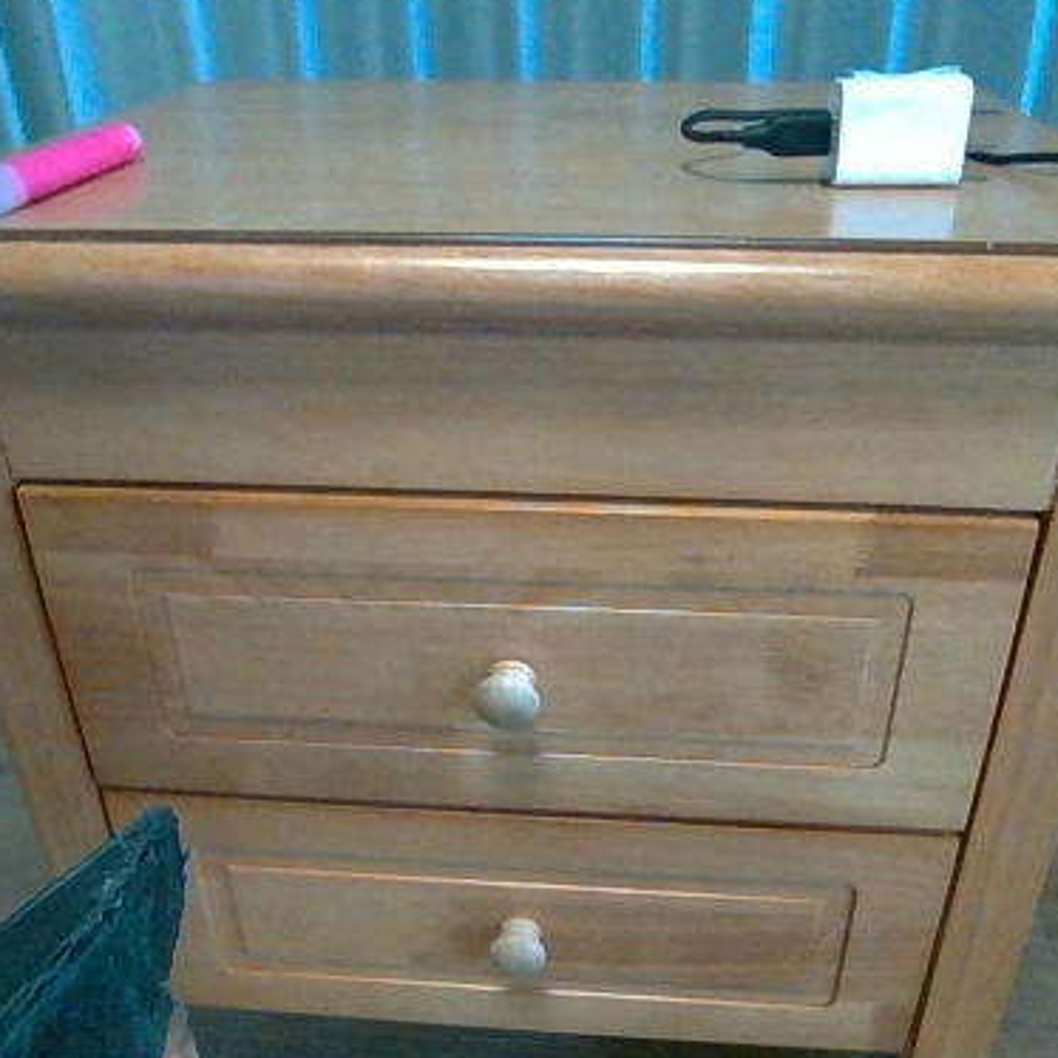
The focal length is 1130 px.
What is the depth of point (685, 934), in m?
0.516
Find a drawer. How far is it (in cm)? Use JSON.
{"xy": [699, 662], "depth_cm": 43.1}
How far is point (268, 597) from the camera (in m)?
0.431
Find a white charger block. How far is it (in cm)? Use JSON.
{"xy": [903, 123], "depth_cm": 40.5}
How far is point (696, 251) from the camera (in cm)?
35.1
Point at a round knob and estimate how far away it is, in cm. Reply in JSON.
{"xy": [506, 696], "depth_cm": 42.6}
